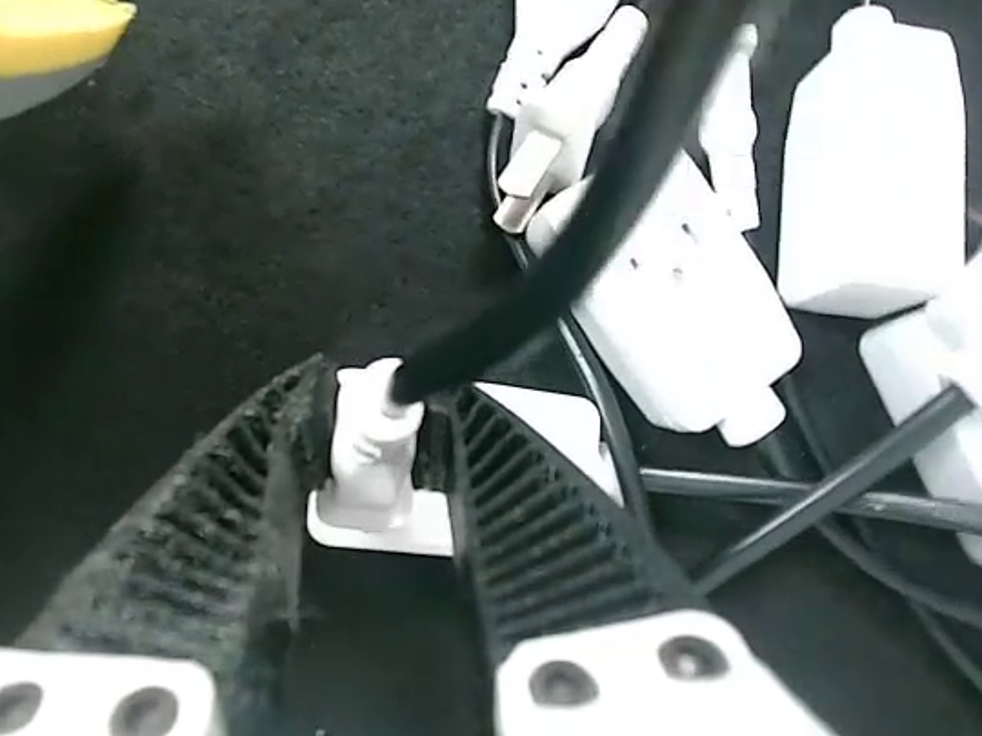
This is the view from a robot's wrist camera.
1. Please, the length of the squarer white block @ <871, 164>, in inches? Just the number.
2.2
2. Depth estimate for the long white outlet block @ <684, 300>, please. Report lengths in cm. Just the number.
14.1
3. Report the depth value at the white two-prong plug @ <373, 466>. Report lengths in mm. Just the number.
122
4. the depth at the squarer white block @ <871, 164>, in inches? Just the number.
5.5
